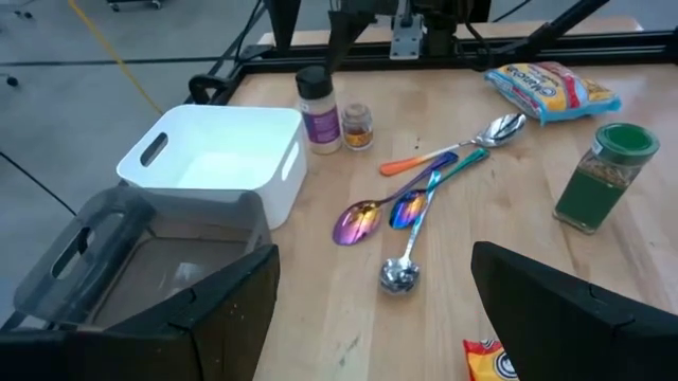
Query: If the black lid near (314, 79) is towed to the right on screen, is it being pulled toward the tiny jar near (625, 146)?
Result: yes
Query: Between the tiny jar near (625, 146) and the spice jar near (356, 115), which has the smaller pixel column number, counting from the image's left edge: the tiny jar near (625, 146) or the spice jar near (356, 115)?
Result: the spice jar
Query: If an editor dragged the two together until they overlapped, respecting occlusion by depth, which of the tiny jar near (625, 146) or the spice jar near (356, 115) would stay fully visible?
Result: the tiny jar
